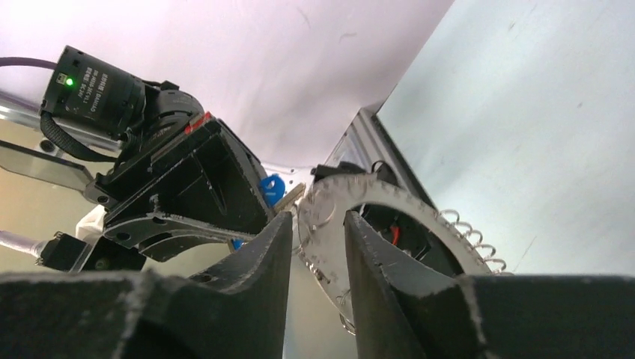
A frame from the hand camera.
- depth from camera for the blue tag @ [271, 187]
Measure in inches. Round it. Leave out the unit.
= 7
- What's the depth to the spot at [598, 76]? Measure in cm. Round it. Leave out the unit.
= 32
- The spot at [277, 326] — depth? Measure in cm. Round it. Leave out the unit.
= 9
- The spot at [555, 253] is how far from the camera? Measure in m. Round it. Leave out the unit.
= 0.30
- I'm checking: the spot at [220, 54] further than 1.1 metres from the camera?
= No.
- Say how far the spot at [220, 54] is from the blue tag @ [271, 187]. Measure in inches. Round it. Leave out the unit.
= 21
